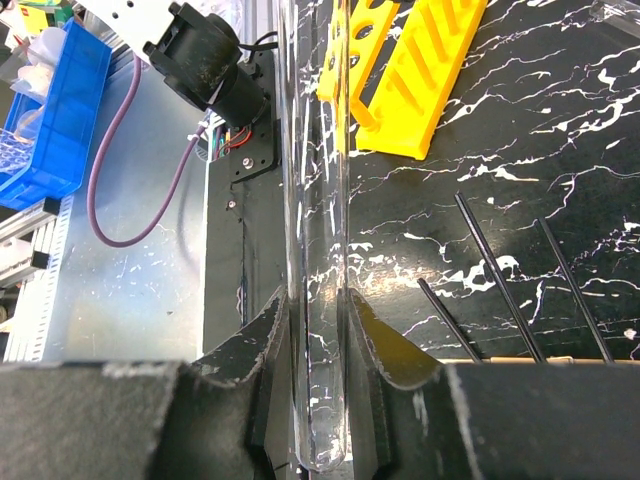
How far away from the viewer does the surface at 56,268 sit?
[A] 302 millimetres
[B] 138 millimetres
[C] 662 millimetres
[C] 662 millimetres
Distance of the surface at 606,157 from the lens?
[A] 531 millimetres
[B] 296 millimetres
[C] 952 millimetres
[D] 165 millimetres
[B] 296 millimetres
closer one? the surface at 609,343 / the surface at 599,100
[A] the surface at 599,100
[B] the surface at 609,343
[B] the surface at 609,343
